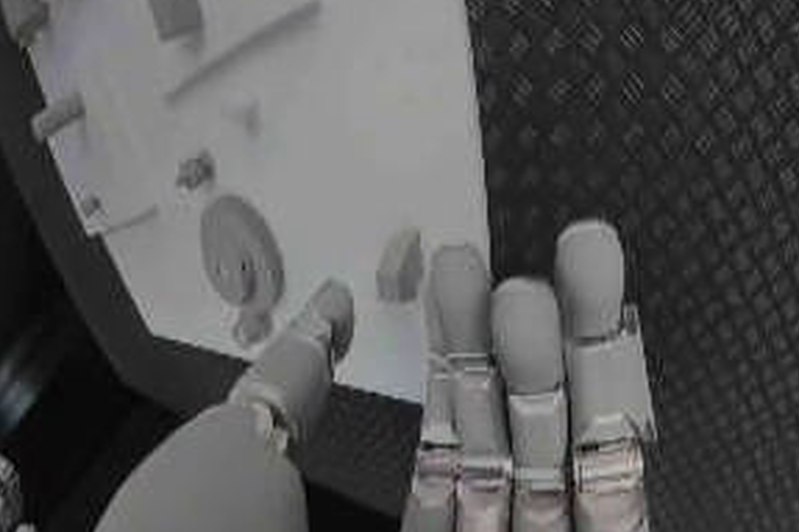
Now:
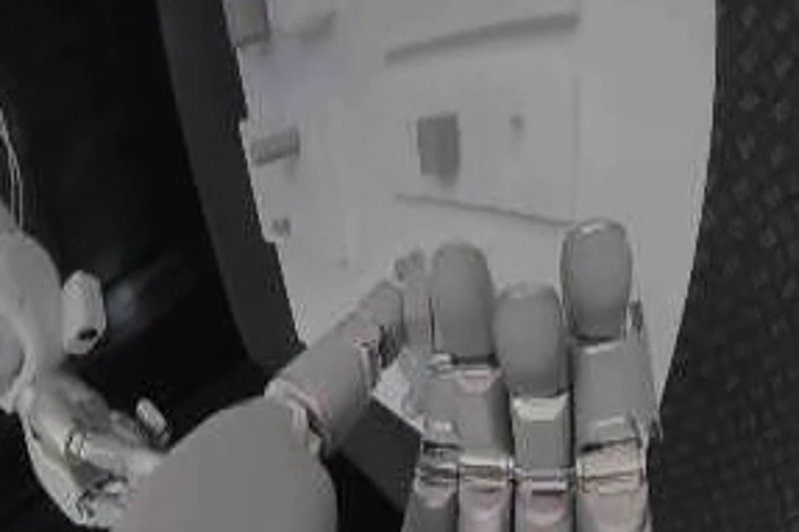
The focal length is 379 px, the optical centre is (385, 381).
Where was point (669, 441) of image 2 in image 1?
[509, 210]
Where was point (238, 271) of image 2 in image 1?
[88, 293]
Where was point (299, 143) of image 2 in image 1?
[82, 103]
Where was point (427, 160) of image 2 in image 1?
[160, 22]
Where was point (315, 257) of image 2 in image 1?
[130, 224]
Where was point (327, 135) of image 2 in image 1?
[103, 79]
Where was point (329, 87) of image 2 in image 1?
[97, 30]
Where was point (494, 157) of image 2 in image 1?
out of view
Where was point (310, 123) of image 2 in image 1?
[88, 77]
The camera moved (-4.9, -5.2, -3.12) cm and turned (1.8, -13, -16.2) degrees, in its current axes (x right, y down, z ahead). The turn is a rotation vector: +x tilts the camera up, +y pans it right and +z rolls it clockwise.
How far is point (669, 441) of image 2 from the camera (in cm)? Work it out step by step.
Same point in image 1: (509, 210)
Lens distortion: too large to triangulate
Depth by eye ≈ 15.2 cm
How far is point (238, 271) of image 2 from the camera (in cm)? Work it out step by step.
Same point in image 1: (88, 293)
Lens distortion: too large to triangulate
Depth by eye ≈ 58.8 cm
